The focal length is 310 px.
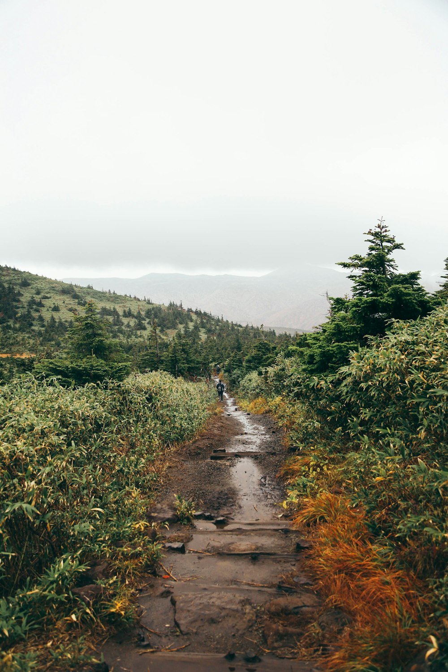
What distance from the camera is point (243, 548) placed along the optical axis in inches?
207

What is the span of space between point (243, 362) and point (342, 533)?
38.0 metres

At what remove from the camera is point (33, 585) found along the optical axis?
3.93 metres

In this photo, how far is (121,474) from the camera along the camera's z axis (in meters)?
7.04

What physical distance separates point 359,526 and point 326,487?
64.9 inches

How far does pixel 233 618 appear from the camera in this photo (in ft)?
12.6

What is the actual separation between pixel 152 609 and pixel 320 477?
4.40 metres

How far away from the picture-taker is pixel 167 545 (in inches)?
213

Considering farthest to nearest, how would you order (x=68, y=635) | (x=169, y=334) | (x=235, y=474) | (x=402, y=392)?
(x=169, y=334) → (x=235, y=474) → (x=402, y=392) → (x=68, y=635)

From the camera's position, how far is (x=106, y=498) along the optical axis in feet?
17.4

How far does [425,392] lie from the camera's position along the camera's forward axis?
5.05 metres

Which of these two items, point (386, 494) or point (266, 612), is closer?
point (266, 612)

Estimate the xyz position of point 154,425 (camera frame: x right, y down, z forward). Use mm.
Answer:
(-2274, 2932, 10078)

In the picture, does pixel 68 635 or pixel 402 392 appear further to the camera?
pixel 402 392

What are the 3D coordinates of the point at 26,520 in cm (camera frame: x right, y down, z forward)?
(-279, 260, 435)

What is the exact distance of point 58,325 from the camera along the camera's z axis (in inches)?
2024

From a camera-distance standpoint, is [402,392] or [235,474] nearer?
[402,392]

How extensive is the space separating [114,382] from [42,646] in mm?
7166

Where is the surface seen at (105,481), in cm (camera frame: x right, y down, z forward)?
(-248, 305, 645)

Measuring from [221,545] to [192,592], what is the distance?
3.90 feet

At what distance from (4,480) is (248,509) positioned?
4.90 m

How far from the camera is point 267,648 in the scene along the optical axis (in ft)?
11.2

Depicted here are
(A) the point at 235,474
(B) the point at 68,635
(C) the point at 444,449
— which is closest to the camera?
(B) the point at 68,635
